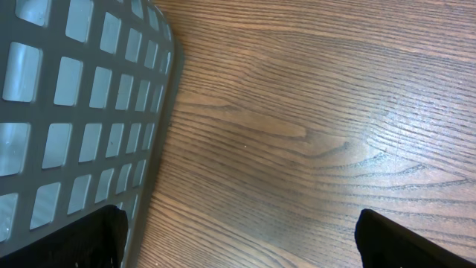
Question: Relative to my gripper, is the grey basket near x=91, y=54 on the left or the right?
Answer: left

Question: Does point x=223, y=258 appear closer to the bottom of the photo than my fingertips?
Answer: yes

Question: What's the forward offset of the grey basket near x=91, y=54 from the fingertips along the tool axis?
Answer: approx. 7.4 centimeters

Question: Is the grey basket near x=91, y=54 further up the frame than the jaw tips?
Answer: yes

